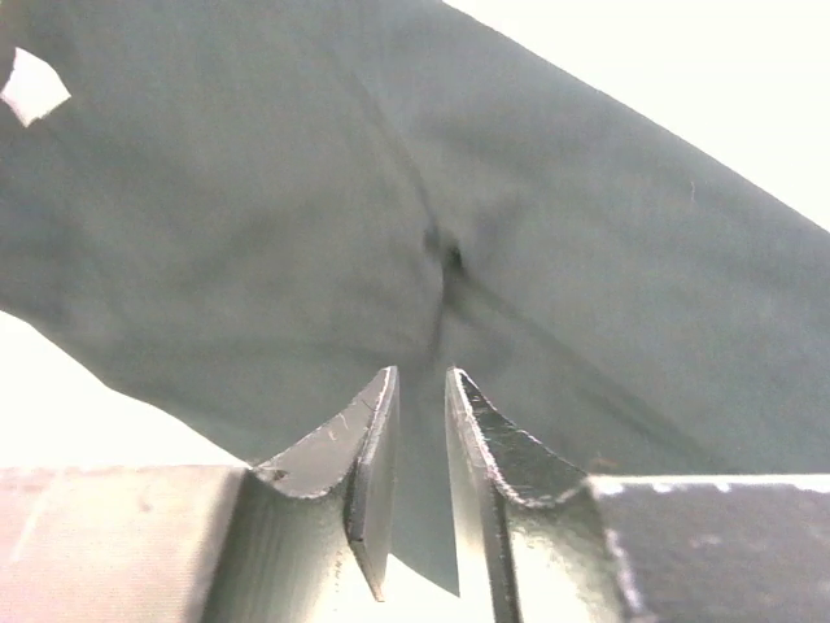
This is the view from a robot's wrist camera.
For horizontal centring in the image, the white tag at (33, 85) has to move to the right.
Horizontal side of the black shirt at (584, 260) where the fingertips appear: left
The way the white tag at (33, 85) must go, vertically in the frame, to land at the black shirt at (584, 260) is down.
